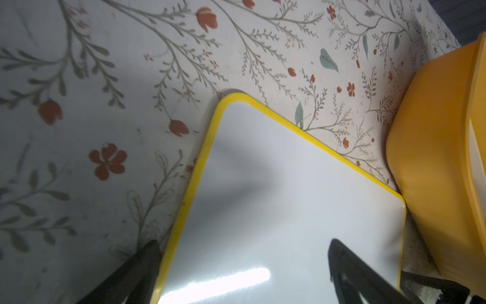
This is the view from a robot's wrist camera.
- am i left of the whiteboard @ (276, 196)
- yes
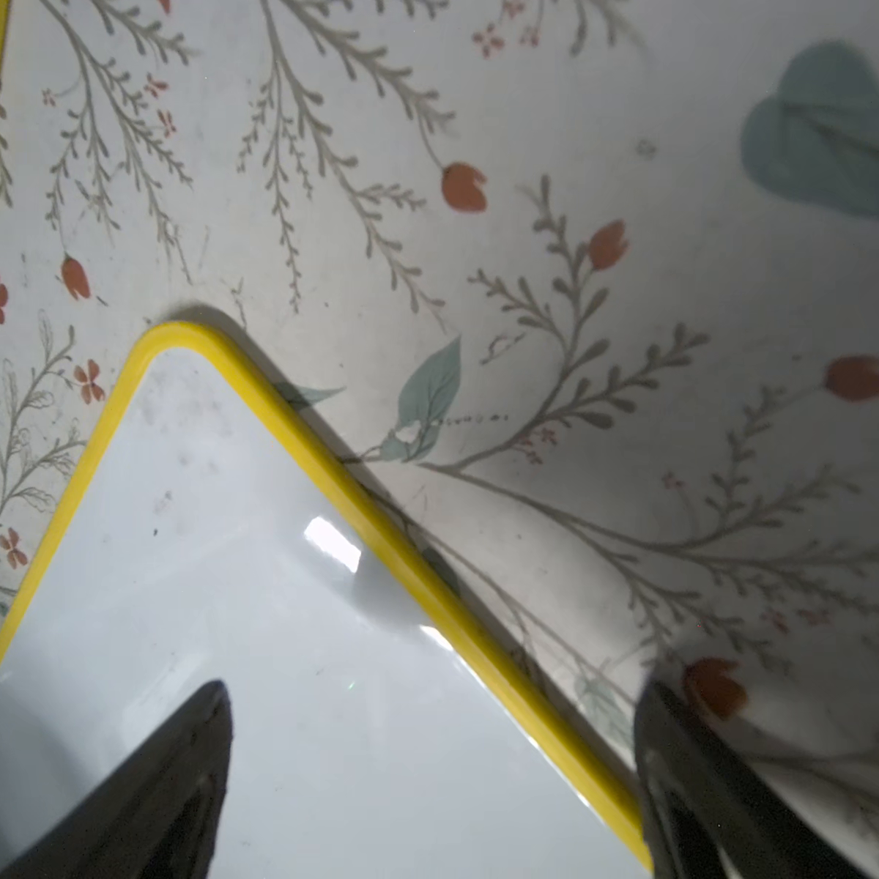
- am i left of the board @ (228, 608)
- no
